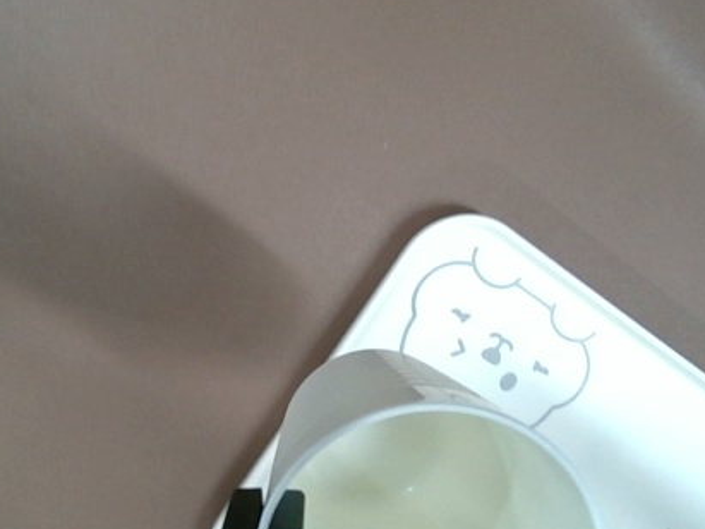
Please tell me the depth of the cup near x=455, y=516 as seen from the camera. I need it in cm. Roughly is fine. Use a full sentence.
Along the camera's viewing axis, the cup near x=455, y=516 is 20 centimeters out.
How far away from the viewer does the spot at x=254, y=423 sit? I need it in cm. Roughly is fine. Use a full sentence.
The range from the camera to the spot at x=254, y=423 is 30 centimeters.
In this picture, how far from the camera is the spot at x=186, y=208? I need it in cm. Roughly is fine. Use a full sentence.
From where the picture was taken, the spot at x=186, y=208 is about 28 centimeters away.
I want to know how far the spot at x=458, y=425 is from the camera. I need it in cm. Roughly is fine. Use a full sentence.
The camera sees the spot at x=458, y=425 at a depth of 21 centimeters.
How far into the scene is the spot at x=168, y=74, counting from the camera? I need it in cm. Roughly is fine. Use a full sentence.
The spot at x=168, y=74 appears at a camera distance of 28 centimeters.
